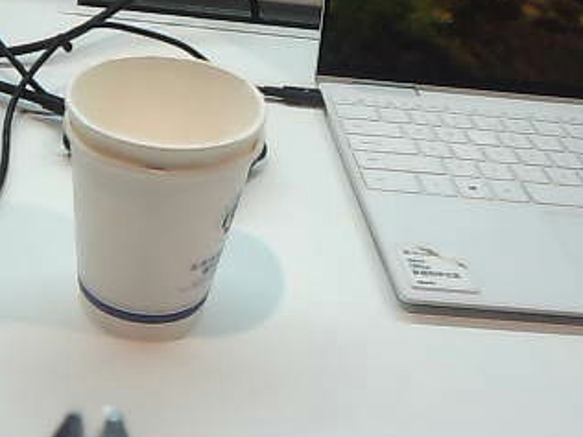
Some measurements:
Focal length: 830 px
At its longest, the white paper cup measures roughly 10.9 cm.
The distance between the lens and the white paper cup is 28.5 cm.
The physical width of the white paper cup comes out to 6.0 cm.
